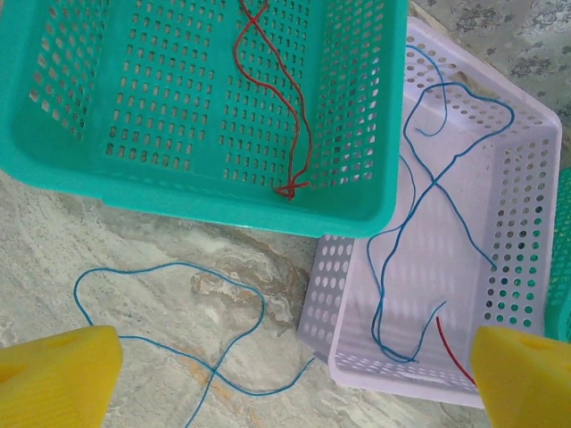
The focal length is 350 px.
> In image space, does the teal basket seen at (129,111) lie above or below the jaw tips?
In the frame, the teal basket seen at (129,111) is above the jaw tips.
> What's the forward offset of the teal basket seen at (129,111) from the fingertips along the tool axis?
236 mm more.
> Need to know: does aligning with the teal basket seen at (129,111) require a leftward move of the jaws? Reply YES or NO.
YES
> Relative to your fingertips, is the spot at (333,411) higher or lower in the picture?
In the picture, the spot at (333,411) appears lower than the fingertips.
